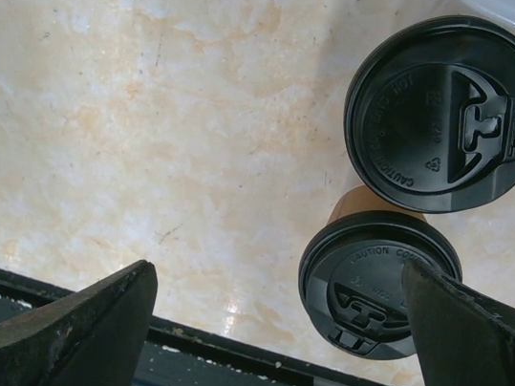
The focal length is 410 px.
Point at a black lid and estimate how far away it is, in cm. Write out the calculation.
Pixel: (448, 101)
Edges: (446, 17), (446, 211)
Apparent span = 211 - 17 = 194 px
Physical span ≈ 8.4 cm
Distance from the camera = focal length · physical span / apparent span = 410 · 8.4 / 194 = 17.8 cm
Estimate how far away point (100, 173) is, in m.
0.335
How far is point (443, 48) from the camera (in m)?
0.168
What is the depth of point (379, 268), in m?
0.216
